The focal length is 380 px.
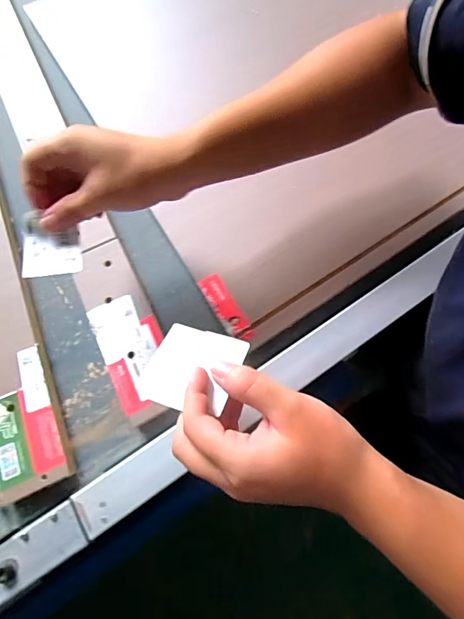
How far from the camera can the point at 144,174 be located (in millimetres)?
288

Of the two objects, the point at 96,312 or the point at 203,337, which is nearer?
the point at 203,337

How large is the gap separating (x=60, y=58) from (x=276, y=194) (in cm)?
38.1

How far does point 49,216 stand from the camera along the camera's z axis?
0.310m

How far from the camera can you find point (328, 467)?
0.798ft

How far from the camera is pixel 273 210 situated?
0.417 m

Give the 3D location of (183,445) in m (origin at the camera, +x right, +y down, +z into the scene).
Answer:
(-0.030, 0.086, 0.273)

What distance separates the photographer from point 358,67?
0.951ft

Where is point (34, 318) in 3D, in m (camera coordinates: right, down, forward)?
(-0.201, 0.002, 0.422)

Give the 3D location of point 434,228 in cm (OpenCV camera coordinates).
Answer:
(23.7, -9.9, 41.2)

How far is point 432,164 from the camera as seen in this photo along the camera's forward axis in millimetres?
423

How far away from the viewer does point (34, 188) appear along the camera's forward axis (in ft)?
1.009

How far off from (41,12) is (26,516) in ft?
2.033

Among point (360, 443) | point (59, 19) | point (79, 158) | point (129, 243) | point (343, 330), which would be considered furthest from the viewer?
point (59, 19)

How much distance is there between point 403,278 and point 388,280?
0.053ft

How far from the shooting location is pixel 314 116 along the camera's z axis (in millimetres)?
309

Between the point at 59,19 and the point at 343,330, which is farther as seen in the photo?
the point at 59,19

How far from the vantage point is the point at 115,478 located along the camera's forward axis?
37.9 centimetres

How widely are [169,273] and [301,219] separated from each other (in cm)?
16.1

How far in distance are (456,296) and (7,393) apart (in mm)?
416

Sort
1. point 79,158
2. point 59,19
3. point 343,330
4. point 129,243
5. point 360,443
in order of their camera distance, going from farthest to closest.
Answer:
point 59,19 > point 129,243 > point 343,330 > point 79,158 > point 360,443

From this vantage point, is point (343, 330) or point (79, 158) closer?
point (79, 158)

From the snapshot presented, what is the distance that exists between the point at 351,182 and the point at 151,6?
383 mm
